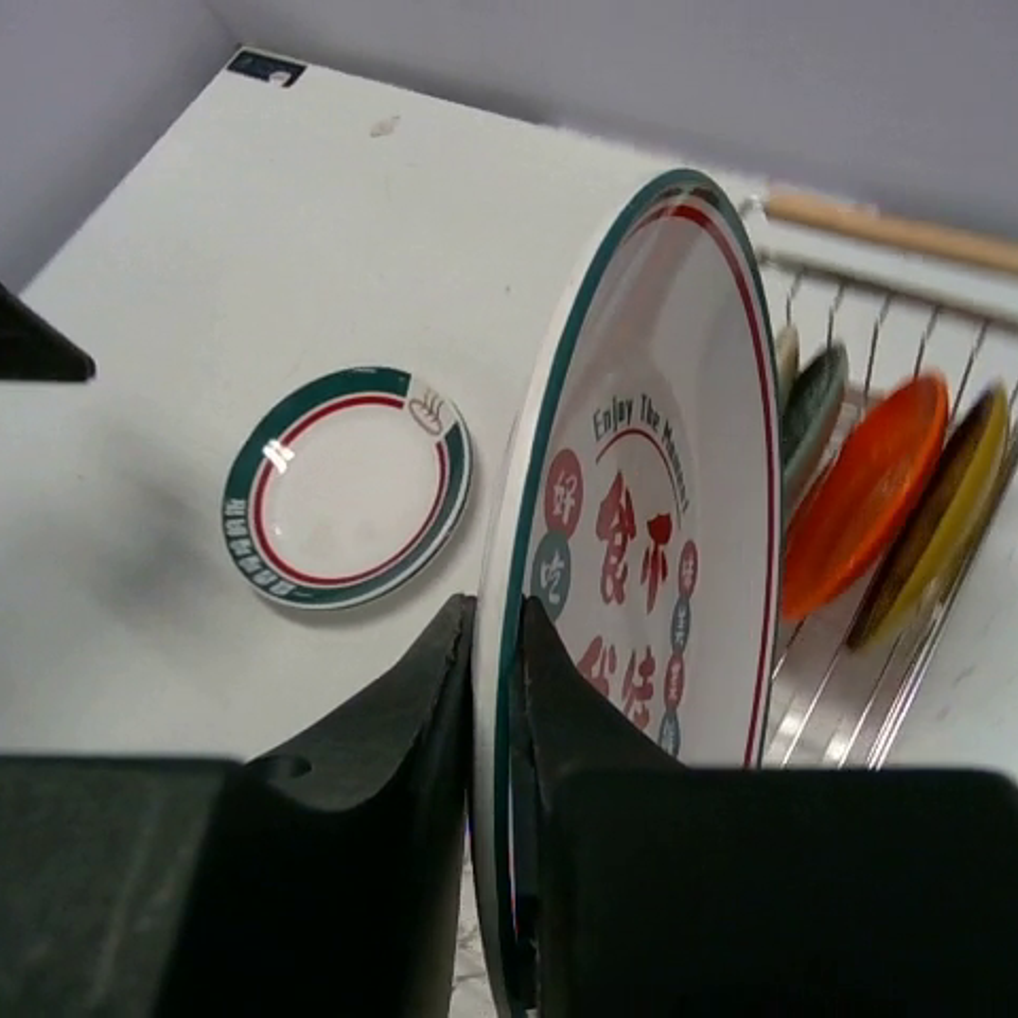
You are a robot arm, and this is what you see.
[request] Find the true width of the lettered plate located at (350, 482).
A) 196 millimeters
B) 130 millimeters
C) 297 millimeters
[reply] A) 196 millimeters
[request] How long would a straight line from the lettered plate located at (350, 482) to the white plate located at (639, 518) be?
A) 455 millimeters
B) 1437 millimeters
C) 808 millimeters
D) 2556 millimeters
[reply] A) 455 millimeters
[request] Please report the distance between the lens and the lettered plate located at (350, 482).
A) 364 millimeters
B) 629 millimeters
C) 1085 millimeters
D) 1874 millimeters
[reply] B) 629 millimeters
